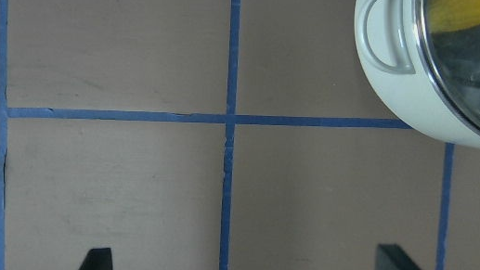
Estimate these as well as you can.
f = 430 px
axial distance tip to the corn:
0.220 metres.
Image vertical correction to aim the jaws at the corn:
Up.
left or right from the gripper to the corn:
Right.
